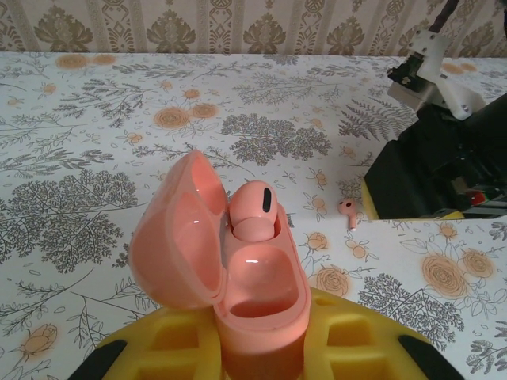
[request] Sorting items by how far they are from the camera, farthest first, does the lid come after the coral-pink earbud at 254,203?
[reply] yes
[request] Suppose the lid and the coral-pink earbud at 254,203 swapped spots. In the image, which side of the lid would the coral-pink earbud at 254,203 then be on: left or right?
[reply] left
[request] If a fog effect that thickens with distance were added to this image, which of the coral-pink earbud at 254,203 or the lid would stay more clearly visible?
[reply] the lid
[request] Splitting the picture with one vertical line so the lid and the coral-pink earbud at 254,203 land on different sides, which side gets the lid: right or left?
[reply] left
